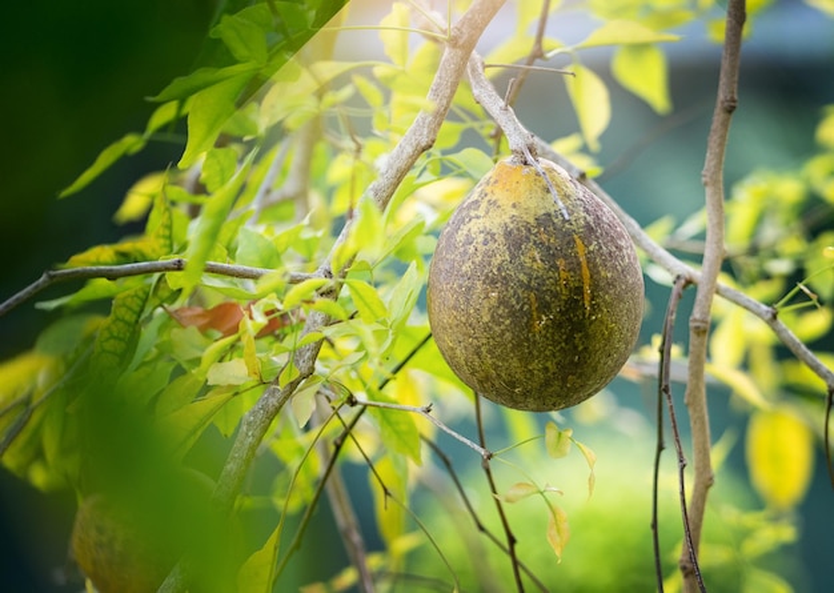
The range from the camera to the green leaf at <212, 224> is 38 centimetres.
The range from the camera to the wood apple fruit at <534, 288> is 45 centimetres.
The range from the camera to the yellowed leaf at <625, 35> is 62 centimetres.
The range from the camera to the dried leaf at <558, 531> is 51 centimetres.
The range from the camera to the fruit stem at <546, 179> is 44 centimetres.
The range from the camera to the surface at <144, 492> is 27 centimetres.
